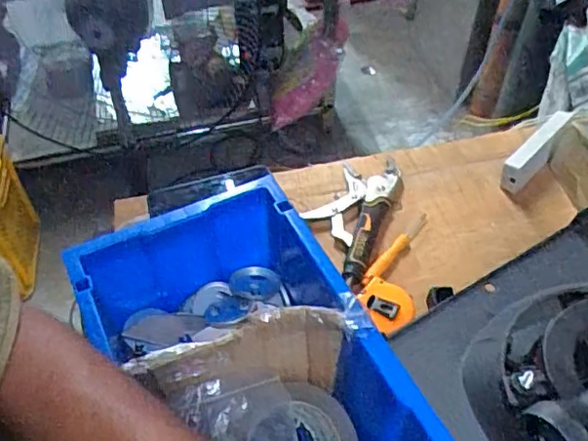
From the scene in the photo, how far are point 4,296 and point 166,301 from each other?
244mm

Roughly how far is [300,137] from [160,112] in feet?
1.564

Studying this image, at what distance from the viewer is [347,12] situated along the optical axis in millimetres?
2218

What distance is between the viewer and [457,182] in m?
0.796

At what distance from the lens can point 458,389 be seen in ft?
1.657

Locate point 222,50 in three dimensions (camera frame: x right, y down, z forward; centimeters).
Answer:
(-23.1, -55.1, 184.9)

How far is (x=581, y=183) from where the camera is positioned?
2.277ft

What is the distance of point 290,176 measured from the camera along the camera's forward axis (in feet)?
2.623

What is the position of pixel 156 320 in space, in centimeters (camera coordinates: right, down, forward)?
(-13.6, 9.9, 56.2)

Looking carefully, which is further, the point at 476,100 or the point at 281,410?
the point at 476,100

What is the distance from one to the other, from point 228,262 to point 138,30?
0.672 meters

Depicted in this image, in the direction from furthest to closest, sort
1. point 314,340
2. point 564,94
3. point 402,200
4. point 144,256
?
1. point 564,94
2. point 402,200
3. point 144,256
4. point 314,340

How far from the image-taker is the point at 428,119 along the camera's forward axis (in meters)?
2.031

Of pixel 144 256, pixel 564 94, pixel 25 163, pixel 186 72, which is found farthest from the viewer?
pixel 186 72

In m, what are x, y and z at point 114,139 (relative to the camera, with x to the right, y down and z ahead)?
(-0.519, -0.236, 1.638)

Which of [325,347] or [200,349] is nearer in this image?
[200,349]

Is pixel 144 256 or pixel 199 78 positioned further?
pixel 199 78

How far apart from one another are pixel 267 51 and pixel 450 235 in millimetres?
1320

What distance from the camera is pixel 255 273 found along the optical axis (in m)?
0.607

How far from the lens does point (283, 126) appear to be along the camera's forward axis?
1.879 metres

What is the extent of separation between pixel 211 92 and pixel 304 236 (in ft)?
4.958

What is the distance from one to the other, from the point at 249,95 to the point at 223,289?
144.5cm

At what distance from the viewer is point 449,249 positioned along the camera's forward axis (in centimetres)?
71.0
